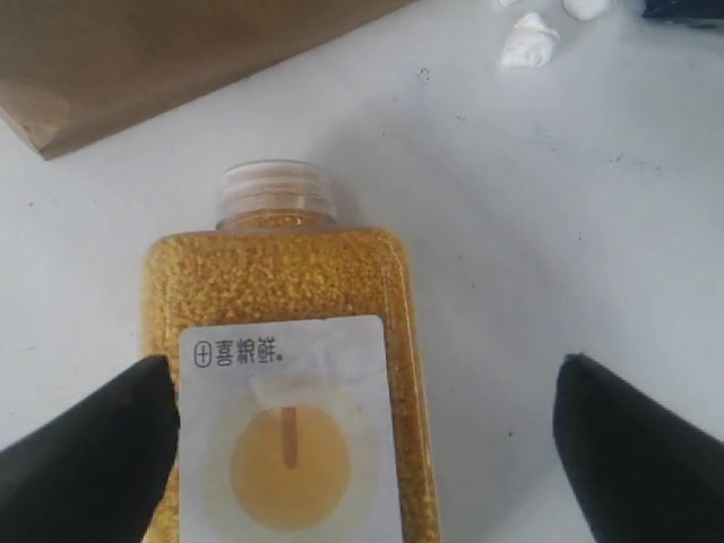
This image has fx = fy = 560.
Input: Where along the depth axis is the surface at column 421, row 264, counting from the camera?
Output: Roughly 0.226 m.
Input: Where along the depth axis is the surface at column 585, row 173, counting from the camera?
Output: Roughly 0.249 m.
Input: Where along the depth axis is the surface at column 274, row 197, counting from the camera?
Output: Roughly 0.174 m.
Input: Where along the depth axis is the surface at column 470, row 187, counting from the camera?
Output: Roughly 0.239 m.
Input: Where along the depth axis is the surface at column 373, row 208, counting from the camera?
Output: Roughly 0.230 m.
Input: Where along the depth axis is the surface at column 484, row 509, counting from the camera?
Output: Roughly 0.203 m.
